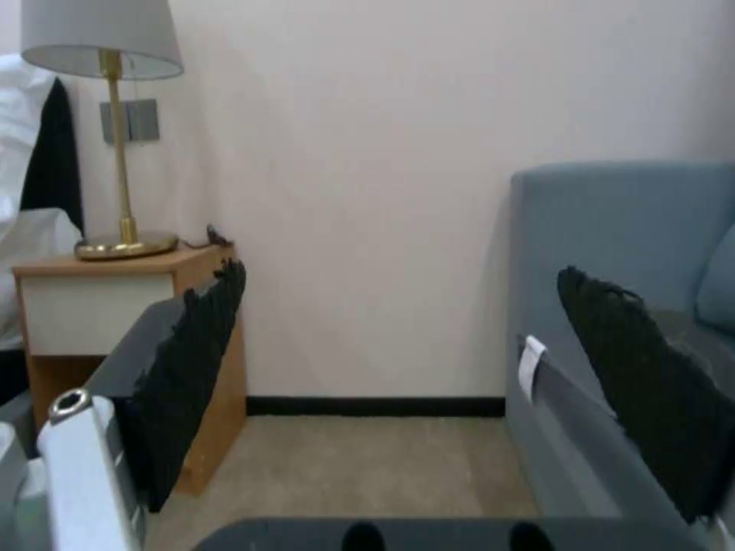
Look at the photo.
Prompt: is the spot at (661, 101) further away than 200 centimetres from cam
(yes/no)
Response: No

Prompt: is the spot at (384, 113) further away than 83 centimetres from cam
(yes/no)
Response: Yes

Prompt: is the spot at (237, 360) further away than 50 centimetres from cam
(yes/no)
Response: Yes

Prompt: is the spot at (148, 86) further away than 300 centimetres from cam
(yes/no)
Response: No

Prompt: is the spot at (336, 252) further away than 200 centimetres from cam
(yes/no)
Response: No

